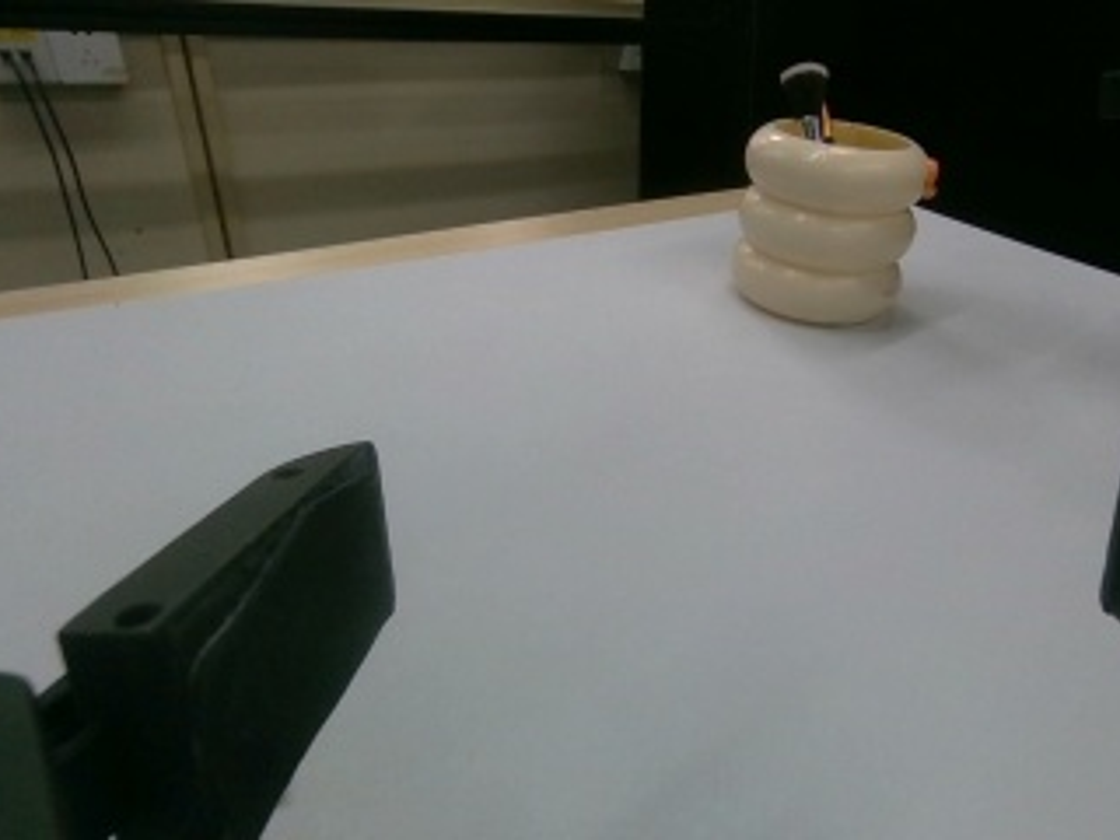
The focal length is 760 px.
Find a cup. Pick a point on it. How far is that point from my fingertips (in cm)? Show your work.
Where the fingertips would meet: at (733, 471), depth ≈ 11.4 cm
Cup: at (834, 190), depth ≈ 39.3 cm
Ahead = object depth - fingertip depth = 39.3 - 11.4 = 27.9 cm
Right of the fingertips ≈ 7.6 cm
Down from the fingertips ≈ -12.7 cm
Straight-line distance = √(ahead² + right² + down²) = √(27.9² + 7.6² + (-12.7)²) = 31.6 cm
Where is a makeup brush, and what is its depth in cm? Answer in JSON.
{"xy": [806, 78], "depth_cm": 43.5}
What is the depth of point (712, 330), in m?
0.418
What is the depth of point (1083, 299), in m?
0.518
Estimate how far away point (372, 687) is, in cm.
20.3
